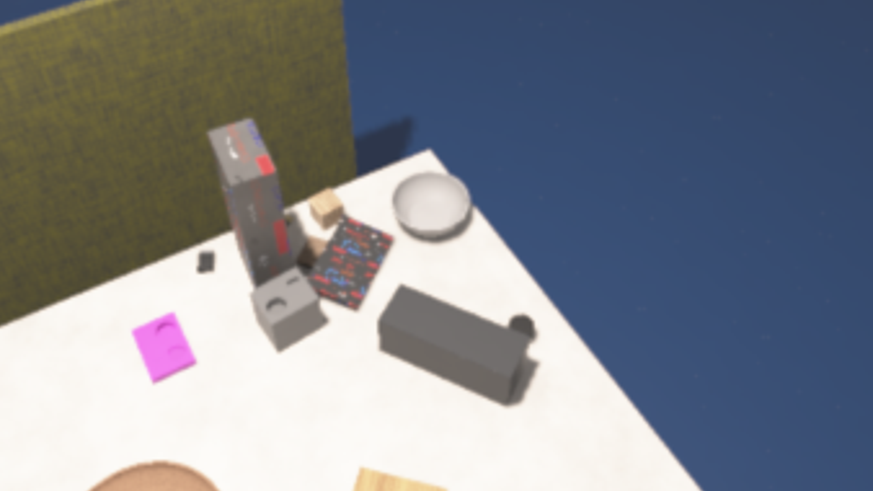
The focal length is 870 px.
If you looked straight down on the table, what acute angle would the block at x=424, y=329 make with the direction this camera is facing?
65°
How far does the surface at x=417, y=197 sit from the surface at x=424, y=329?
274 millimetres
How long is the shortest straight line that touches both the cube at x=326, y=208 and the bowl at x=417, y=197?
67 millimetres
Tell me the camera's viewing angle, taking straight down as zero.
37°
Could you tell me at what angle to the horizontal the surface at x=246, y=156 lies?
0°
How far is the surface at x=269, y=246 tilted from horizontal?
90°
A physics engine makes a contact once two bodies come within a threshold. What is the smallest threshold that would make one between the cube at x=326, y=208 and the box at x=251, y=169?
64 millimetres
